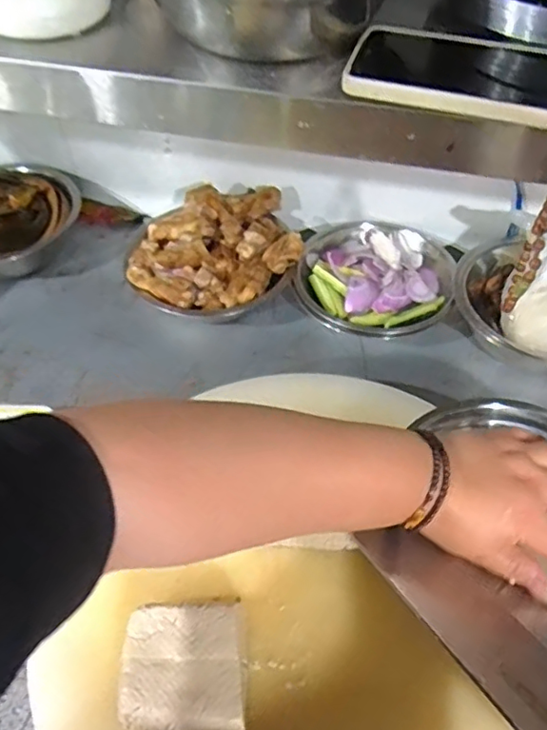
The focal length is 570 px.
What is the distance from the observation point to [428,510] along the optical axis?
1.085ft

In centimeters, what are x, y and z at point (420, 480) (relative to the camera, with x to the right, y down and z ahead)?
(8.7, 6.8, 32.7)

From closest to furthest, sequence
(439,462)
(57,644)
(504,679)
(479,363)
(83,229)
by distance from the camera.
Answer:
(504,679) < (439,462) < (57,644) < (479,363) < (83,229)

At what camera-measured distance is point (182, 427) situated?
0.261 m

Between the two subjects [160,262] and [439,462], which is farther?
[160,262]

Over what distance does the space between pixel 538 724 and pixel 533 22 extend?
44.6 centimetres

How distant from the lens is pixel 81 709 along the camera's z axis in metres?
0.388

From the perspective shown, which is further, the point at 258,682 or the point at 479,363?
the point at 479,363

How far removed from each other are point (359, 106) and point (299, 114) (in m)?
0.039

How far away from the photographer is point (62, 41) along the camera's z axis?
42.0 centimetres

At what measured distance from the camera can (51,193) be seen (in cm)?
77.9

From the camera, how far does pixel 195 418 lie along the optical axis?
267 millimetres

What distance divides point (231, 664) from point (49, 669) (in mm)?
126

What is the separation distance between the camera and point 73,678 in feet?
1.295

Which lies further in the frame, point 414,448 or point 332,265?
point 332,265

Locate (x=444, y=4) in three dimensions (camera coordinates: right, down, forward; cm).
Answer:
(13.3, -27.6, 45.2)

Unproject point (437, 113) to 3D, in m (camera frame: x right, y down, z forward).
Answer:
(0.101, -0.153, 0.355)

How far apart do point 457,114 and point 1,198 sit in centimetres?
61.9

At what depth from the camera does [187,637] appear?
39.2 cm

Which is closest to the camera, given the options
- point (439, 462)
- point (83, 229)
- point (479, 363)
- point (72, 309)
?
point (439, 462)

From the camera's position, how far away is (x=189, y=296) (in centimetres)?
66.0

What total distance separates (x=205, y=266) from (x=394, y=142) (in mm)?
332

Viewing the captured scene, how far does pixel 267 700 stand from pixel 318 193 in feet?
1.868
